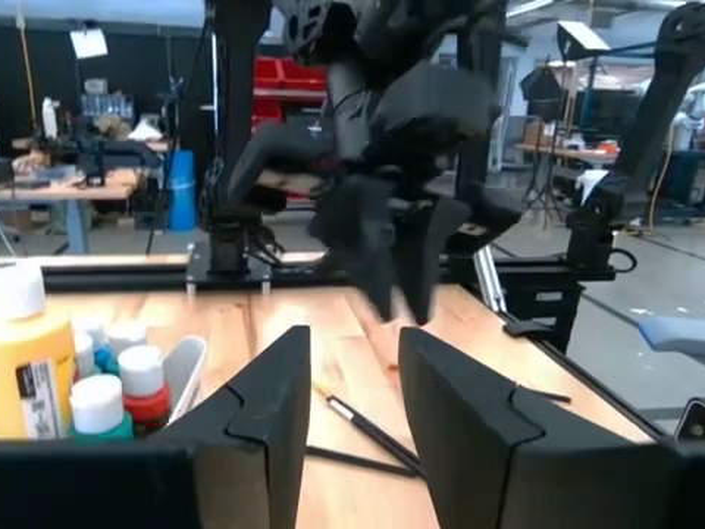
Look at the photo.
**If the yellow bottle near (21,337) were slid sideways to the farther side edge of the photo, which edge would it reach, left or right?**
right

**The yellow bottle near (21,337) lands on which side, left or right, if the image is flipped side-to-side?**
right

